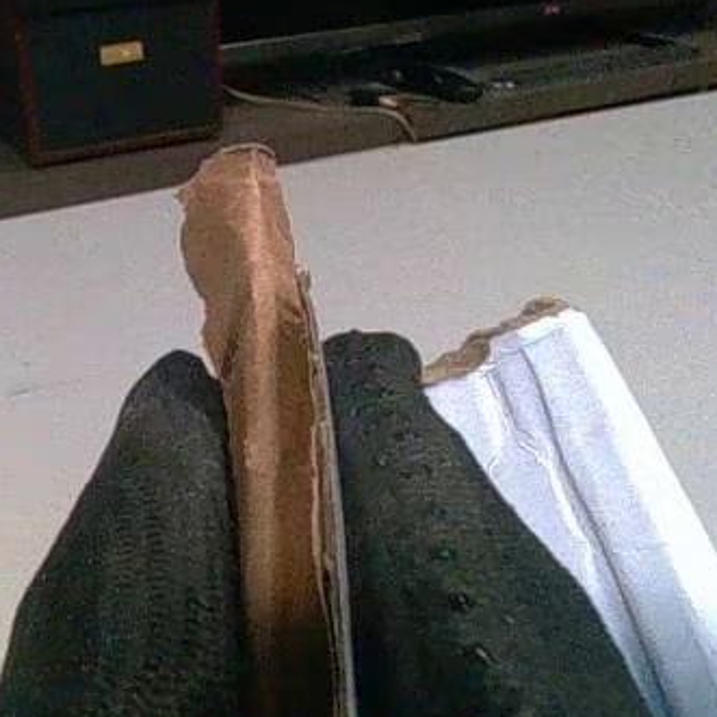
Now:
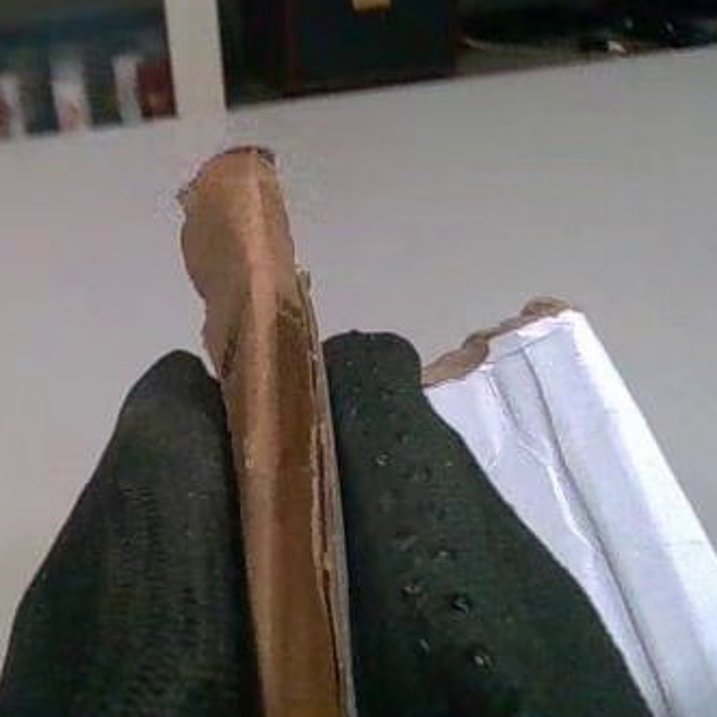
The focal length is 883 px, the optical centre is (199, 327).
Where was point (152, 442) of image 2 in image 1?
on the gripper
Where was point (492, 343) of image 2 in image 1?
on the gripper
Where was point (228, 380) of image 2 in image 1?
on the gripper
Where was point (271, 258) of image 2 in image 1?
moved
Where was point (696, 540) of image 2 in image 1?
on the gripper
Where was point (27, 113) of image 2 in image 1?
out of view
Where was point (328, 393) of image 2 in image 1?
on the gripper
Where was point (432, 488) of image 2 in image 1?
on the gripper
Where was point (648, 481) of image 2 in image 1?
on the gripper
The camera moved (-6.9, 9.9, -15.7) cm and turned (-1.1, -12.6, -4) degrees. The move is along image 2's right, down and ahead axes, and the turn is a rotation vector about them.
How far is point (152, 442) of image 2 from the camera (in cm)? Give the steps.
In image 1: it moves with the camera, so can't triangulate
Depth by eye ≈ 7.5 cm
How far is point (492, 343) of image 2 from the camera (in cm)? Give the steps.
In image 1: it moves with the camera, so can't triangulate
Depth by eye ≈ 10.1 cm
